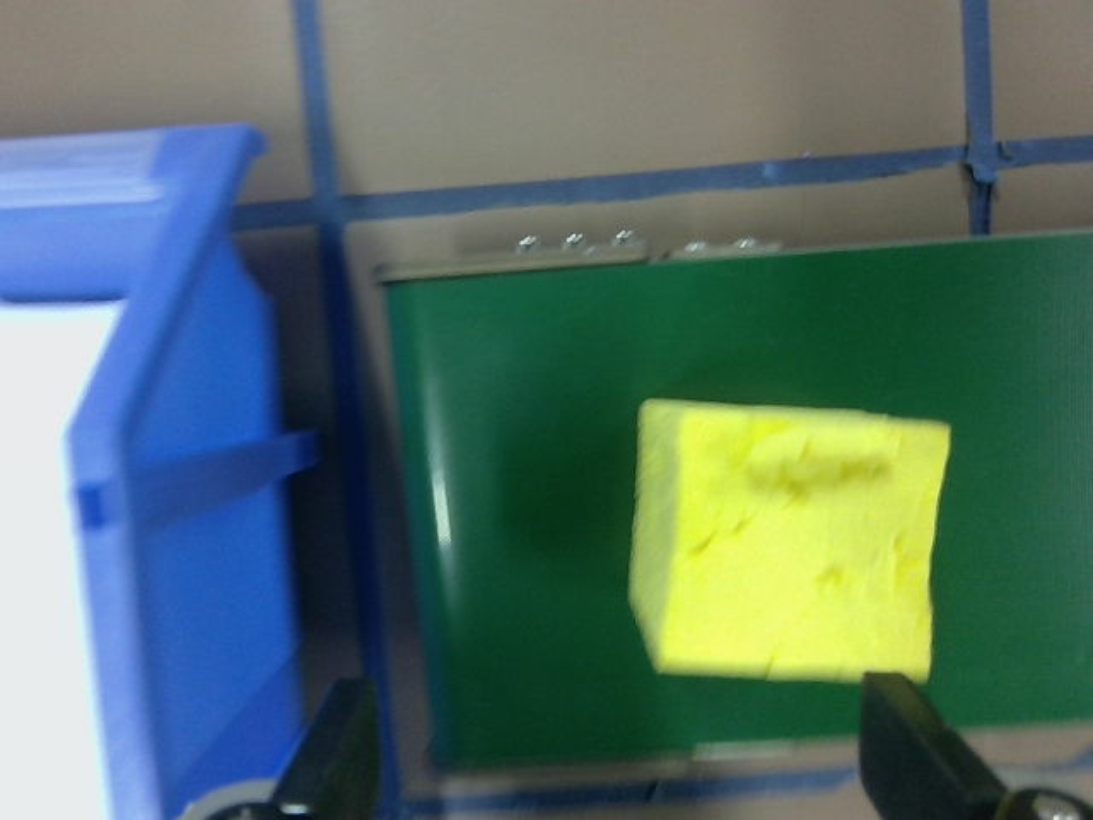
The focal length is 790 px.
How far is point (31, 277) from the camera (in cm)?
26.4
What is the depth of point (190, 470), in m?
0.209
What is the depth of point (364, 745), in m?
0.131
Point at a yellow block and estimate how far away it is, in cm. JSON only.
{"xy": [783, 520], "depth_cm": 20.1}
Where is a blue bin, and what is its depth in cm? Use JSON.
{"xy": [183, 453], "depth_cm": 21.6}
